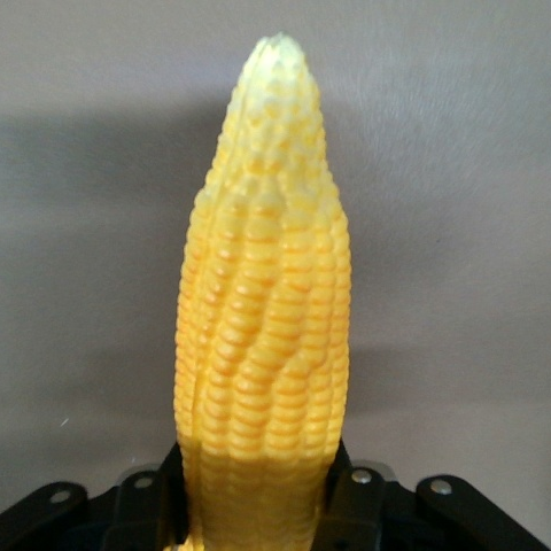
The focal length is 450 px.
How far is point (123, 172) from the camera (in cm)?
16.0
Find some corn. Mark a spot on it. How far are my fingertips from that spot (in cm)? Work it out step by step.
Where the fingertips would meet: at (262, 439), depth ≈ 16.4 cm
Corn: at (264, 286), depth ≈ 9.7 cm
Forward = object depth − fingertip depth = 9.7 − 16.4 = -6.7 cm
Right of the fingertips ≈ 0.5 cm
Down from the fingertips ≈ -5.8 cm
Total distance = √(forward² + right² + down²) = √((-6.7)² + 0.5² + (-5.8)²) = 8.9 cm
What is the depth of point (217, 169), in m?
0.103
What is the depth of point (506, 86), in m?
0.153
